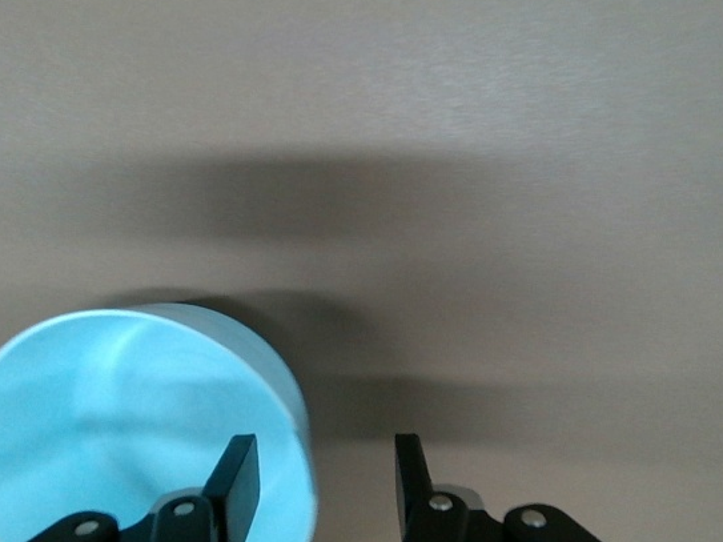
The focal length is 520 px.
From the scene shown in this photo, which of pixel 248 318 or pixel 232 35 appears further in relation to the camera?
pixel 248 318

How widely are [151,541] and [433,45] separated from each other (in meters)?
0.16

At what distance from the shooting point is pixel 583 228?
183mm

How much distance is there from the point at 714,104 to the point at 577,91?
0.04m

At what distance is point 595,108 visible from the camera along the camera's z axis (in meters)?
0.17

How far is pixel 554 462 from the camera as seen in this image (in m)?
0.20

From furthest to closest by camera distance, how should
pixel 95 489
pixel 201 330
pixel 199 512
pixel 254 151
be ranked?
pixel 95 489
pixel 254 151
pixel 201 330
pixel 199 512

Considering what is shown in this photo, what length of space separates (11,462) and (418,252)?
0.17 m

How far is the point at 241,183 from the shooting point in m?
0.19

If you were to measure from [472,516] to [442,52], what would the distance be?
142 millimetres

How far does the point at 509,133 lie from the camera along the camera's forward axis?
0.18 metres

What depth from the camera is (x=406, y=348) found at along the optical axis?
199 mm

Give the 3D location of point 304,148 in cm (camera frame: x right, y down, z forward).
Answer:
(-2.1, -4.4, 18.5)

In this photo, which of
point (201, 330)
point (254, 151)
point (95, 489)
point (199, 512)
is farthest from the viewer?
point (95, 489)

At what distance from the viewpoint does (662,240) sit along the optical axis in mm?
181

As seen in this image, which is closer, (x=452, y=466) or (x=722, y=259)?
(x=722, y=259)

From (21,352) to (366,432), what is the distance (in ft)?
0.42

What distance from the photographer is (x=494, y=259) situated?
0.616 ft

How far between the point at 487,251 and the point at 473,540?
10.4 cm

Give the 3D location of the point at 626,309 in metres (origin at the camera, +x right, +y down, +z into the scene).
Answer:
(0.097, 0.014, 0.187)

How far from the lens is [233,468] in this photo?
14.0cm

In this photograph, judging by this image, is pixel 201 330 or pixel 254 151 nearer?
pixel 201 330

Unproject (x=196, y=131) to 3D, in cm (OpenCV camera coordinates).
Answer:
(-6.0, -5.1, 18.7)
